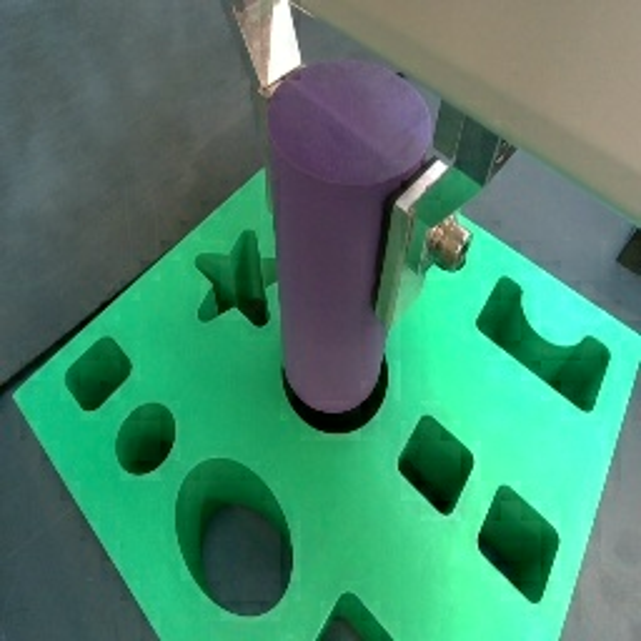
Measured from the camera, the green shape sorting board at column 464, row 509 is 0.162 m away.
